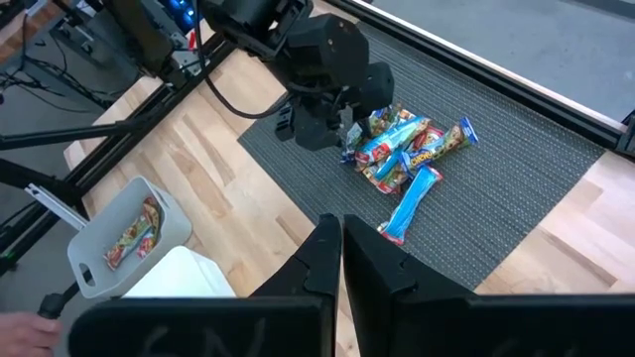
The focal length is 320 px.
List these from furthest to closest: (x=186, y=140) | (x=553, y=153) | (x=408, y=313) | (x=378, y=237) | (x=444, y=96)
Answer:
(x=186, y=140) > (x=444, y=96) > (x=553, y=153) > (x=378, y=237) > (x=408, y=313)

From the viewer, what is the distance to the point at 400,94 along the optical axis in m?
0.570

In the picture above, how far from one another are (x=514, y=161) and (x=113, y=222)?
697 millimetres

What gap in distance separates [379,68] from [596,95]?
1302 mm

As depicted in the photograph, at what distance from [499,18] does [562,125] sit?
1340 mm

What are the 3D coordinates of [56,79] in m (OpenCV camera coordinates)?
(-1.180, -0.443, 1.455)

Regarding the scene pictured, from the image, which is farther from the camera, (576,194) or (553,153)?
(553,153)

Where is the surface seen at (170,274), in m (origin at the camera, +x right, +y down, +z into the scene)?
(-0.222, 0.148, 0.492)

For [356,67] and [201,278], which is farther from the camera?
[201,278]

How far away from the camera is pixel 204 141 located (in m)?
0.691

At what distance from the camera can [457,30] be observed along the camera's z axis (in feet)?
5.091

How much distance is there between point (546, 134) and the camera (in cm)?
46.2

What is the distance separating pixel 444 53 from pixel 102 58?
2.841 metres

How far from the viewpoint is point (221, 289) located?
510 mm

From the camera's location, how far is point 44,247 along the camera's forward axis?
740 mm

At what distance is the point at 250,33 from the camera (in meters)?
0.345

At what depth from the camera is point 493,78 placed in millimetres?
509

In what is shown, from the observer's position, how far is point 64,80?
4.882 ft

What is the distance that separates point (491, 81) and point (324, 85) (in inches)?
11.87

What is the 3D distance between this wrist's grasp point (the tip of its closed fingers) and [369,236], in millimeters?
24

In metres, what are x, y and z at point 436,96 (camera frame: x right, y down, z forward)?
(0.204, -0.136, 0.545)

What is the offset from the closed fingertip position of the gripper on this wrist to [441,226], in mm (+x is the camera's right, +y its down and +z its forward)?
(170, 53, 354)

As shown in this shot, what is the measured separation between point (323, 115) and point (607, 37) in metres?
1.558

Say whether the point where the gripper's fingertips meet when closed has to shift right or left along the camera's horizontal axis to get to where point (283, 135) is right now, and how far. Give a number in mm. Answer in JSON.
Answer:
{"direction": "left", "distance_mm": 59}

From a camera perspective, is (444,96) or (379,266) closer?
(379,266)

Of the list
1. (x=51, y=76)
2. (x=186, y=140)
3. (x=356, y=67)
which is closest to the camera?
(x=356, y=67)

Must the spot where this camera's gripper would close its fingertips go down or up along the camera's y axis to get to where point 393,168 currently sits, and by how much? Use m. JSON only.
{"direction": "up", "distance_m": 0.032}
